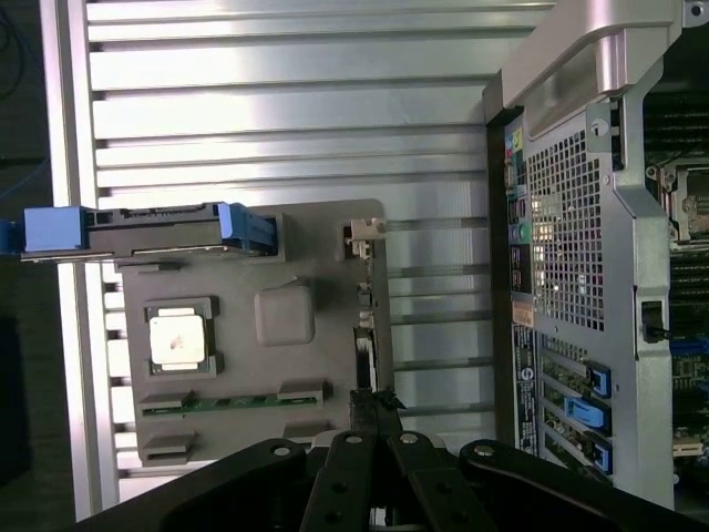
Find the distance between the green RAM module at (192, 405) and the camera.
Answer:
34.6 cm
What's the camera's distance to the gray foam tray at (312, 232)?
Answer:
36.1 cm
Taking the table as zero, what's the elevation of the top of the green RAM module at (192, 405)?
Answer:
3.4 cm
